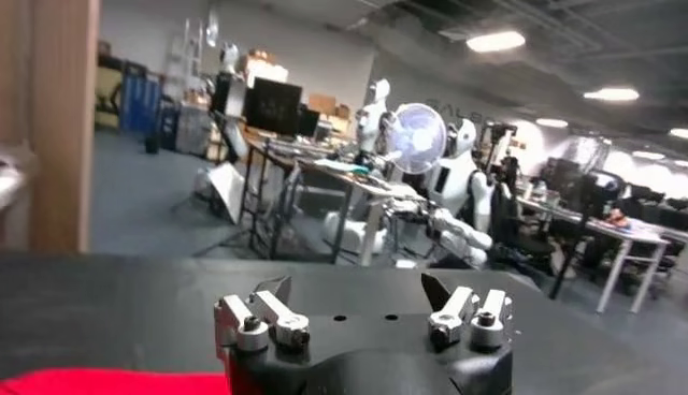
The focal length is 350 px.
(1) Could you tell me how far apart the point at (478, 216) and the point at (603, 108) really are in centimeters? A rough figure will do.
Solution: 560
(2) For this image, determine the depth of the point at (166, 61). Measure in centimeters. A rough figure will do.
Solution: 622
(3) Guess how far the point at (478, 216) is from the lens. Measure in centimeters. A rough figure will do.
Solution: 201
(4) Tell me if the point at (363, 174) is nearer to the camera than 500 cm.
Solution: yes
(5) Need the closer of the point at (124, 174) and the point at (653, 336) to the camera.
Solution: point at (653, 336)
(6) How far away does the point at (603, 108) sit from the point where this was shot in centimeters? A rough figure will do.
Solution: 594
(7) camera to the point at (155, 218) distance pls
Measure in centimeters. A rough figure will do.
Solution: 291
